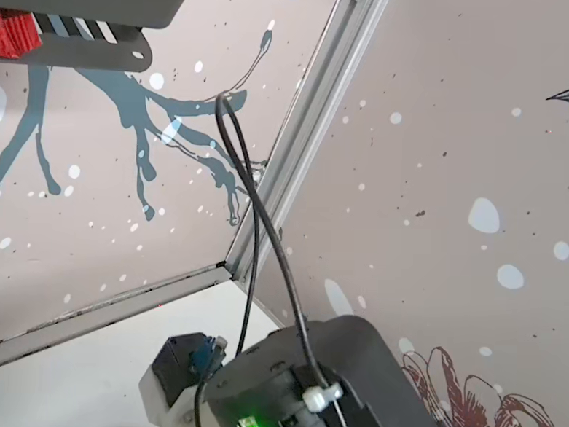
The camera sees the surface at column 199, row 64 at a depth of 48.7 cm.
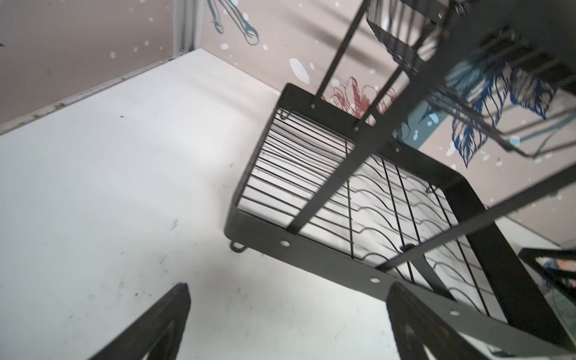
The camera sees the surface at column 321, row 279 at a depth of 23.8 cm.
